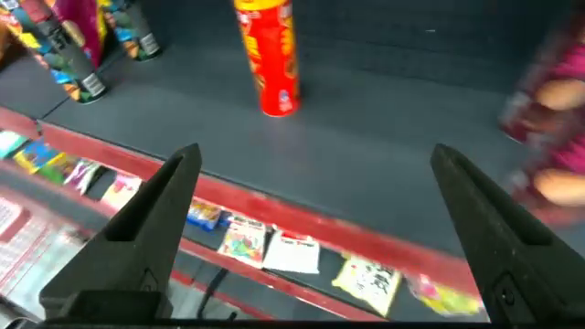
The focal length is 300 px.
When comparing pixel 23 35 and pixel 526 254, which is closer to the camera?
pixel 526 254

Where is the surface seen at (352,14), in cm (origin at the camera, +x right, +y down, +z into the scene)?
(9.2, -22.9, 45.4)

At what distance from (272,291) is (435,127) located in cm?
87.6

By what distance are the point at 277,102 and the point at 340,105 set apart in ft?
0.325

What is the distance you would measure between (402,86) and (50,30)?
537 mm

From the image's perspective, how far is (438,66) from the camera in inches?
18.03

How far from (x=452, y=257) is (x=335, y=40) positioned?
367 millimetres

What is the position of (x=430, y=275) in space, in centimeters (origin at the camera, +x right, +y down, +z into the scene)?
(14.8, 11.8, 32.1)

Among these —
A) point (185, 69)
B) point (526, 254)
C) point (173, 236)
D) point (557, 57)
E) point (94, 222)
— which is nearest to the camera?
point (526, 254)

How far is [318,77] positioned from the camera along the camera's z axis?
1.665ft

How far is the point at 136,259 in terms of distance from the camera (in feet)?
0.249

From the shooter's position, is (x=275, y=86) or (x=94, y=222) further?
(x=94, y=222)

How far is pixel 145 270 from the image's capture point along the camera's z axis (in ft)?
0.268

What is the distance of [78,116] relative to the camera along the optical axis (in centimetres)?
50.5

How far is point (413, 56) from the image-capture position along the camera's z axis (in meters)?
0.461

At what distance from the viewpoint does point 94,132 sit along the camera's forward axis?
1.549 ft

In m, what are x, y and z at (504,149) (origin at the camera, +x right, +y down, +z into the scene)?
(0.272, -0.020, 0.384)

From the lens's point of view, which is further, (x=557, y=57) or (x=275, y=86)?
(x=275, y=86)

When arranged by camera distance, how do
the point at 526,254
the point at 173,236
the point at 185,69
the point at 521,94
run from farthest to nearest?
the point at 185,69 > the point at 521,94 > the point at 173,236 > the point at 526,254

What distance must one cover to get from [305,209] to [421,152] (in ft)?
0.564

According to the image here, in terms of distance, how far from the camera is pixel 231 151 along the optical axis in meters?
0.423

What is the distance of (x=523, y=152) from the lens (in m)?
0.378

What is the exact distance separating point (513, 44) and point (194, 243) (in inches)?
30.48
